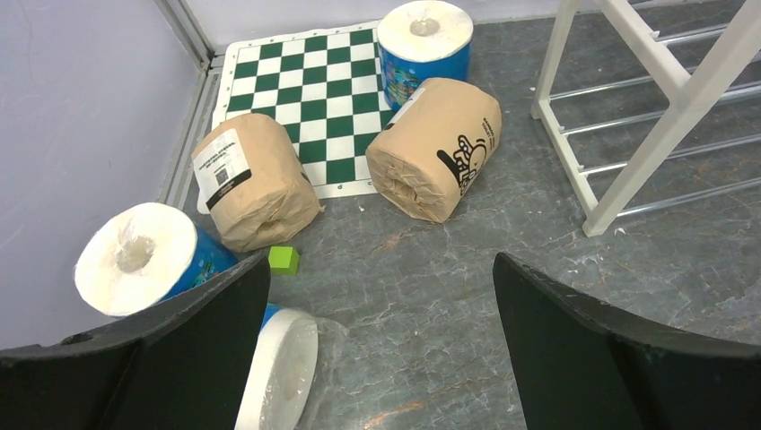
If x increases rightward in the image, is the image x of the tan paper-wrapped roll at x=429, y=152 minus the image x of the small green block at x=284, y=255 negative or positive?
Positive
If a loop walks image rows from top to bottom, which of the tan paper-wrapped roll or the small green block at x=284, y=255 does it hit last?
The small green block
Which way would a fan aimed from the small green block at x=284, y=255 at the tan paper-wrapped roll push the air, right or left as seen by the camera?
Right
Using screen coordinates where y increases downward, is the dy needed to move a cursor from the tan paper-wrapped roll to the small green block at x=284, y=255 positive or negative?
Positive
